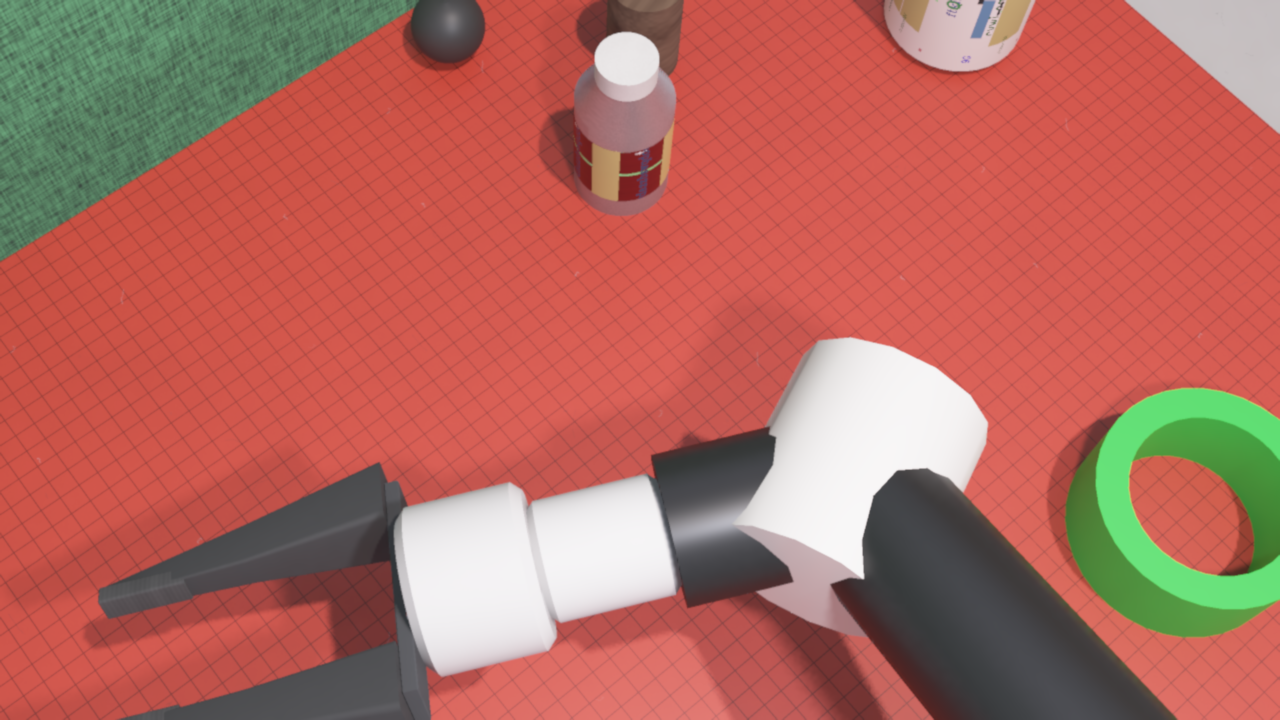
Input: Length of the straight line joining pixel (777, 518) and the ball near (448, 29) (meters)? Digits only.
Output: 0.378
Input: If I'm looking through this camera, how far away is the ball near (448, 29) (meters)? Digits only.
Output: 0.799
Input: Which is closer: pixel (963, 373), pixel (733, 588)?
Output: pixel (733, 588)
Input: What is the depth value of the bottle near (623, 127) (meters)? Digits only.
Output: 0.727
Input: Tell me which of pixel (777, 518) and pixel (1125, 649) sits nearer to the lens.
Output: pixel (777, 518)
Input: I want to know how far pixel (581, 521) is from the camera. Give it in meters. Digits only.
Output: 0.556
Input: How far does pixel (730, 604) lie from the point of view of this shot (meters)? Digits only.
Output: 0.709
